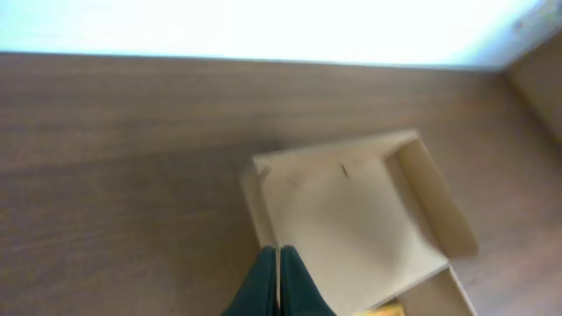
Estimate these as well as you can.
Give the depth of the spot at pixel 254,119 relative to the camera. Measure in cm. 41.2
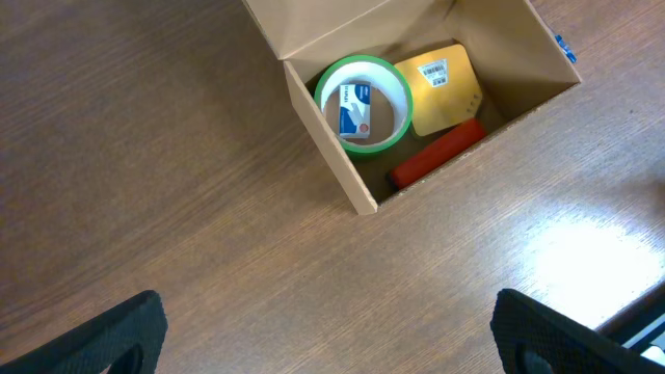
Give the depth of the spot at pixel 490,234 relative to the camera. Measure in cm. 34.3
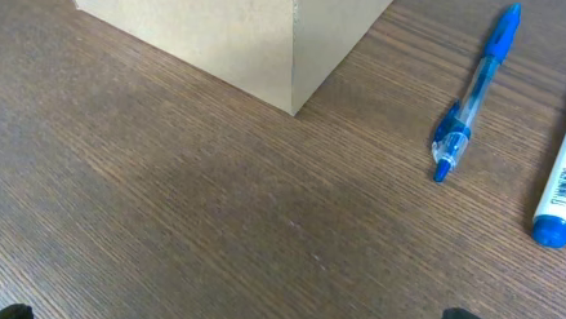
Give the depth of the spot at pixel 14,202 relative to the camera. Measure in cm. 21.3
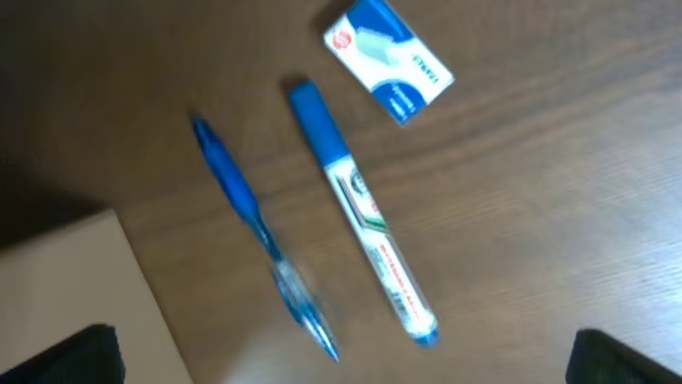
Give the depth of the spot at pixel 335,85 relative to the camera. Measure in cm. 23.0
